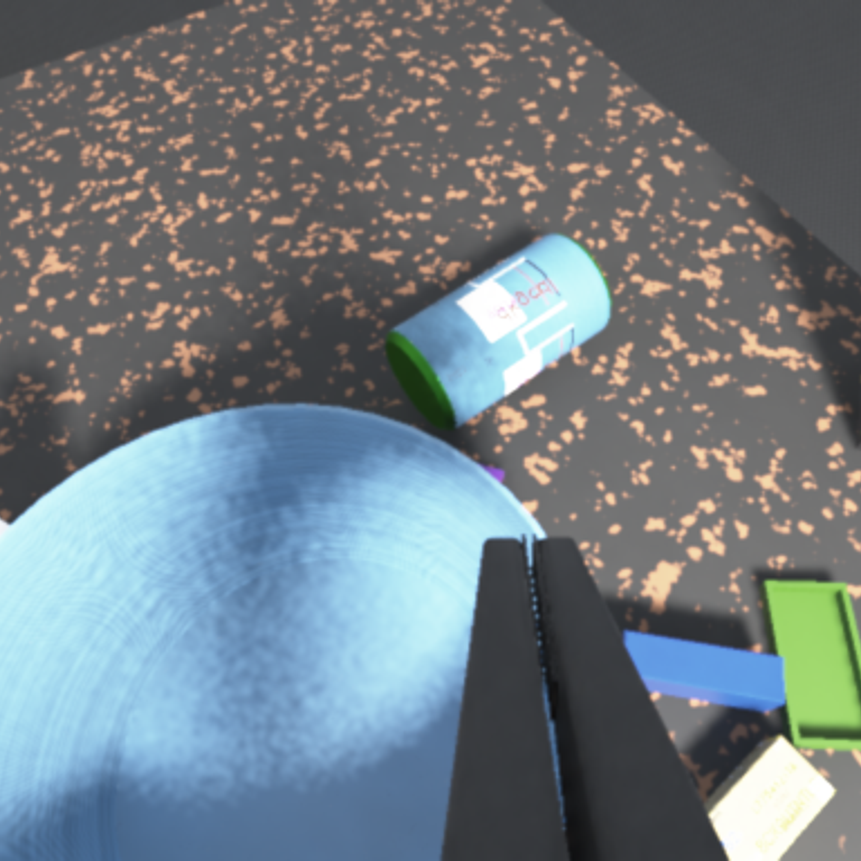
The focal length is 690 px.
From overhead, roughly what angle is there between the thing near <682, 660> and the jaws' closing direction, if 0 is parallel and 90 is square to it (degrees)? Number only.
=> 11
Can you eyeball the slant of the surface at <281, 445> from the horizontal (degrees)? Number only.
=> 83
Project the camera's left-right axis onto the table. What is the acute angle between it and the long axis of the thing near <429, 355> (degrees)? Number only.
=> 36
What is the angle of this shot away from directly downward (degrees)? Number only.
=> 31
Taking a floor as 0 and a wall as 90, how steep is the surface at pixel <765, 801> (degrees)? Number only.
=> 0
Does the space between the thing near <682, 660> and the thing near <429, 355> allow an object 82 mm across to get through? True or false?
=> true
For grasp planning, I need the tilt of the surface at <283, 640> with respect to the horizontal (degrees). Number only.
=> 0
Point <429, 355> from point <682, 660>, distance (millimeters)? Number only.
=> 191
